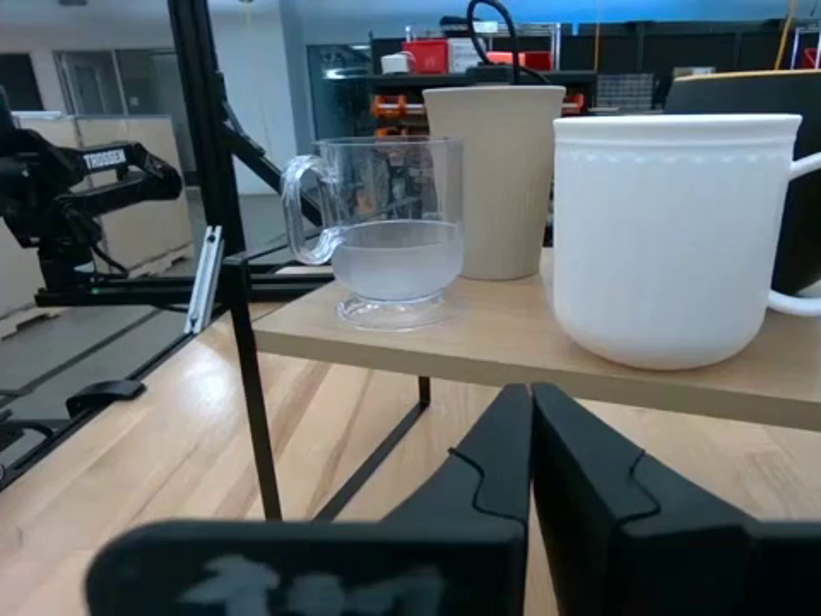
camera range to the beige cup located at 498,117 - 29cm
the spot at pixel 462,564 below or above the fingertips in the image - below
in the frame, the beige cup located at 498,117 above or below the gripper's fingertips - above
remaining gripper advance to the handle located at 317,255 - 14cm
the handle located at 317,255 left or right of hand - left
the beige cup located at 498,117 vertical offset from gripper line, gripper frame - up by 5cm
